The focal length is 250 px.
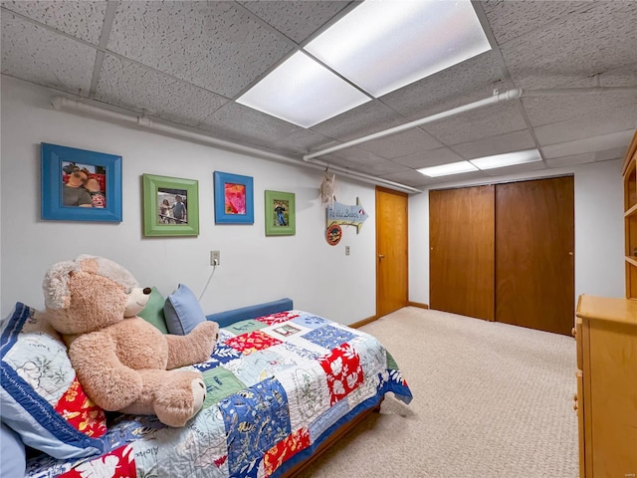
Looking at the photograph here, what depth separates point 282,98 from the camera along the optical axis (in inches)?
67.0

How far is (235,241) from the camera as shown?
7.84 ft

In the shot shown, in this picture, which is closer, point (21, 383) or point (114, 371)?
point (21, 383)

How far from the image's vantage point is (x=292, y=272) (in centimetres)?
287

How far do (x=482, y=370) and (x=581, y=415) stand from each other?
4.17ft

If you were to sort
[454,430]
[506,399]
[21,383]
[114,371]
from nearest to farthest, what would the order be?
[21,383], [114,371], [454,430], [506,399]

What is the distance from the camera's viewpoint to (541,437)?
1677mm

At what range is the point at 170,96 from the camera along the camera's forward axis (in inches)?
64.5

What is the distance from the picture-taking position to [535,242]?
11.5 feet

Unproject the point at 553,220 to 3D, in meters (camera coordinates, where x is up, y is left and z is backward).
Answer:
(0.25, -3.15, -3.38)

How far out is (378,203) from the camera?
4.05m

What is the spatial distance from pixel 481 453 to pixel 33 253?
296cm

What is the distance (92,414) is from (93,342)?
0.28 metres

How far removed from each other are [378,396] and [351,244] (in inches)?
82.1

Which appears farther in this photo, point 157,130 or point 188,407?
point 157,130

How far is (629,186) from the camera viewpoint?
92.3 inches

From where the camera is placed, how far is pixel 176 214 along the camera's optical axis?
202 cm

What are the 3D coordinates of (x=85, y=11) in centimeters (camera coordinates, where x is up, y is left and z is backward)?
(90, 93, -100)

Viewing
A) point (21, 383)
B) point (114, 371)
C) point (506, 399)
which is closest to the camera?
point (21, 383)

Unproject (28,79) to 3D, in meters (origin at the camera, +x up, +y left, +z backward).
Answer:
(0.91, 1.65, -1.44)

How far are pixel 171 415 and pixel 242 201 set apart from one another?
5.79ft

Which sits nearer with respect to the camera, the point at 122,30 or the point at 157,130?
the point at 122,30

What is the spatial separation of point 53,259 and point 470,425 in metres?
2.97
